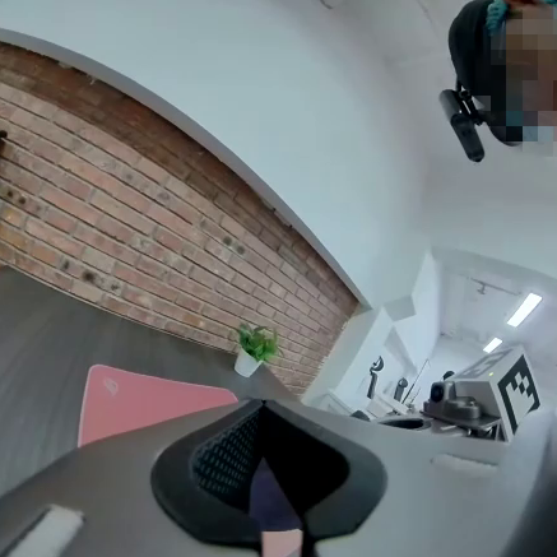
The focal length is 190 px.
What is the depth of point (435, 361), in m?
4.207
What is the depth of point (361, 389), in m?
1.813
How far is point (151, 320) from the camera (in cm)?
68.1
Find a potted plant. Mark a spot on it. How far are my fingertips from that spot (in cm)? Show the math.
Where the fingertips would meet: pixel (273, 396), depth ≈ 11.0 cm
Potted plant: pixel (256, 343), depth ≈ 77.1 cm
Forward = object depth - fingertip depth = 77.1 - 11.0 = 66.1 cm
Right of the fingertips ≈ -2.3 cm
Down from the fingertips ≈ 9.1 cm
Total distance = √(forward² + right² + down²) = √(66.1² + (-2.3)² + 9.1²) = 66.8 cm
